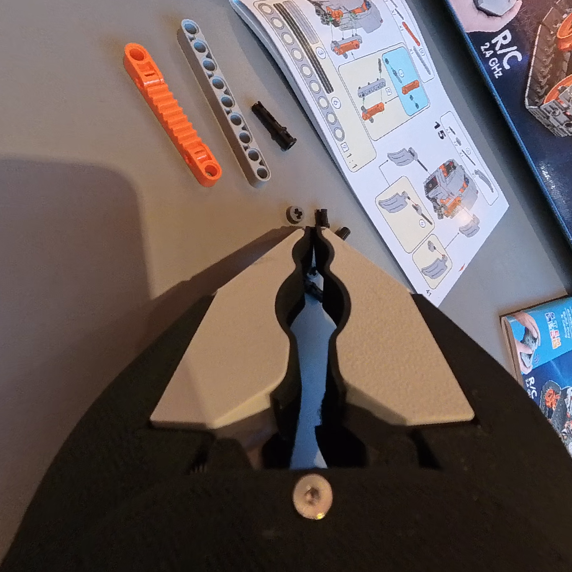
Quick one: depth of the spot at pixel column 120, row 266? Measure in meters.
0.119 meters
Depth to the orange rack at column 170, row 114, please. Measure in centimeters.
12.7 centimeters
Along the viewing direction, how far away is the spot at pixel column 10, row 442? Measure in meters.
0.102 meters
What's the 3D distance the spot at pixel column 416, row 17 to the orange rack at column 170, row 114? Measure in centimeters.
20.4 centimeters
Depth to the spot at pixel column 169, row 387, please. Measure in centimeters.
7.5 centimeters
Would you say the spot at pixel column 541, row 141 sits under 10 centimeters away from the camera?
No
